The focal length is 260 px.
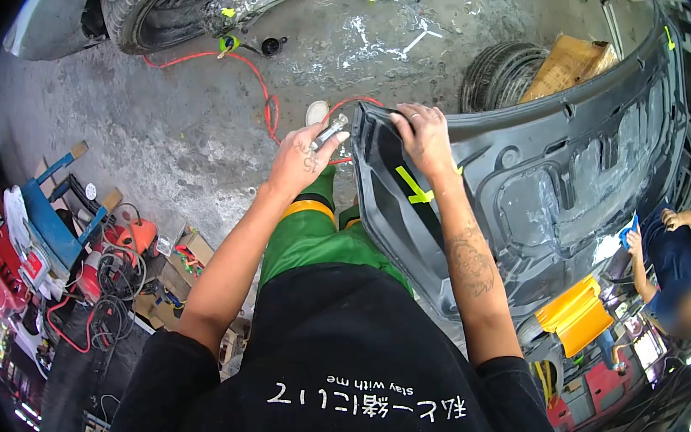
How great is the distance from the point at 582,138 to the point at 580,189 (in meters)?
0.202

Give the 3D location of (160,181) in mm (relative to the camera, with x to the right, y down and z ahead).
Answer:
(-1185, -225, 1339)

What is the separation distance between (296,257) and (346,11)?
3.410 ft

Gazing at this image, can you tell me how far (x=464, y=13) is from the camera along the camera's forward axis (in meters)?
0.860

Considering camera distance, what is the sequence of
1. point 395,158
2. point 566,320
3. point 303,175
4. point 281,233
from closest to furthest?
1. point 303,175
2. point 395,158
3. point 281,233
4. point 566,320

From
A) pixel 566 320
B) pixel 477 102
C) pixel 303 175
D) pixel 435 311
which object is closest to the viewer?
pixel 303 175

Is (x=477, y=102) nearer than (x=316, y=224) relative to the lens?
No

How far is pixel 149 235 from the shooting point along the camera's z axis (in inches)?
56.59

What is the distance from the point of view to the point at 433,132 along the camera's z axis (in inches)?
15.39

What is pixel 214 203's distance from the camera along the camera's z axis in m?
1.428

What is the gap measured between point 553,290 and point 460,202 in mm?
848

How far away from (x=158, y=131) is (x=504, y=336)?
1.690 meters

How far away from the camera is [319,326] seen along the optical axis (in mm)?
266

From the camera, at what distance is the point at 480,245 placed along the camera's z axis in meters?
0.343

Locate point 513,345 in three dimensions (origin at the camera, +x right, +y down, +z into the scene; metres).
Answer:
(0.213, 0.165, 0.249)

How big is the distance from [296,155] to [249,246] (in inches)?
5.91

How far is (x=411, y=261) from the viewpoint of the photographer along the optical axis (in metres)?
0.612

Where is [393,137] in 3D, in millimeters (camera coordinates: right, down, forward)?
(87, -144, 457)

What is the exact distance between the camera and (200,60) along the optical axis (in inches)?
37.48

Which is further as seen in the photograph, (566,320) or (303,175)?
(566,320)

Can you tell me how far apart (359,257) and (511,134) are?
0.420m

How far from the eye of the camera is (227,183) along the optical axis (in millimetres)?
1366

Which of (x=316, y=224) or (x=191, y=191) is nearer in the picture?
(x=316, y=224)
